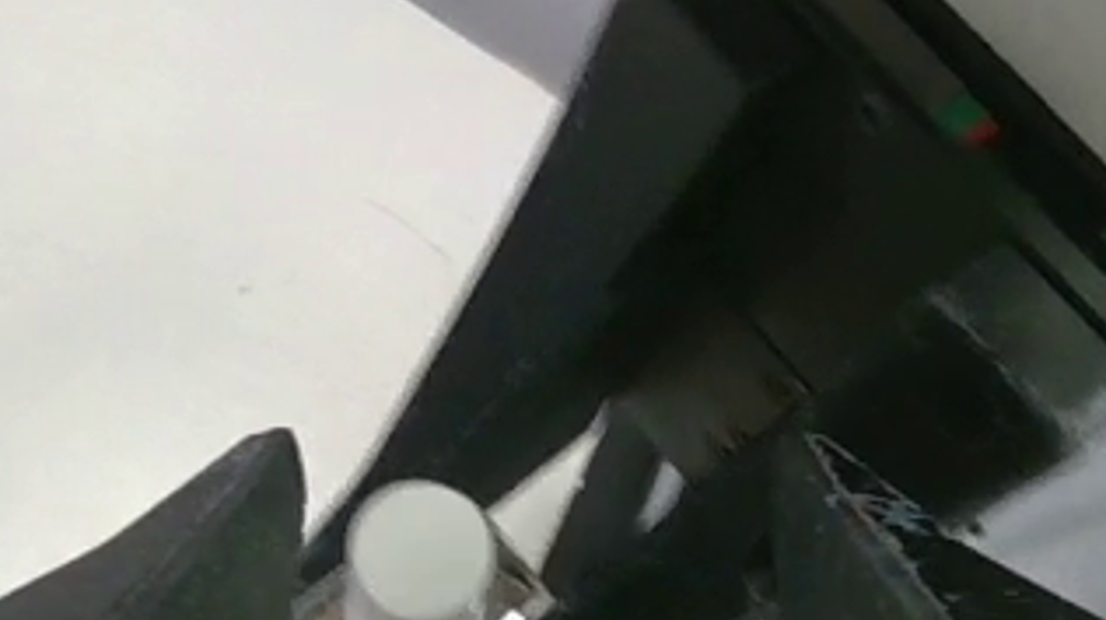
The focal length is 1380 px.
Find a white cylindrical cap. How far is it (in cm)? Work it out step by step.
Position in the image: (421, 541)
Endpoints: (349, 577), (488, 585)
Apparent size = √((488 - 349)² + (585 - 577)²) = 139 px
True size ≈ 1.6 cm
Distance from the camera = focal length · true size / apparent size = 1380 · 1.6 / 139 = 15.9 cm
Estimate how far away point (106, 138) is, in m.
0.643
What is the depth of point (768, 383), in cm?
18.7
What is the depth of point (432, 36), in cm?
76.6
